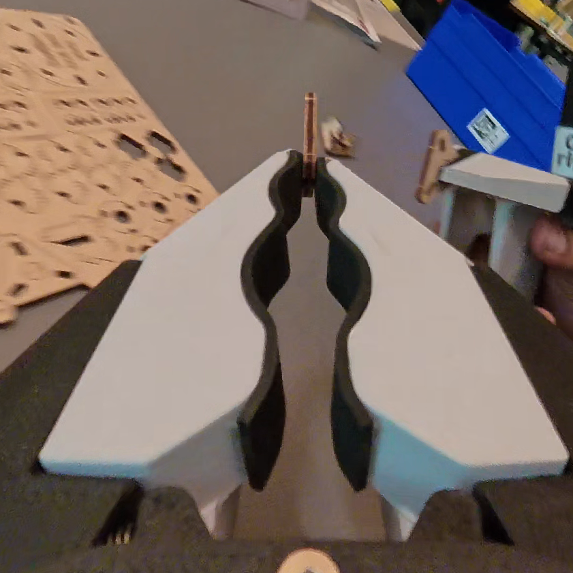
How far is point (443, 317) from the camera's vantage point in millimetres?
84

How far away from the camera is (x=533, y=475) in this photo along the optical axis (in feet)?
0.215

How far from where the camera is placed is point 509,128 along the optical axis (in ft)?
1.835

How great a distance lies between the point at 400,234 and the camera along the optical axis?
0.332ft

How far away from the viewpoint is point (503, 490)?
0.212 ft

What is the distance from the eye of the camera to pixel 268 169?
12.0 cm

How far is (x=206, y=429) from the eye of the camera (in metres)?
0.071

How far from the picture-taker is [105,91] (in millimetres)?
275
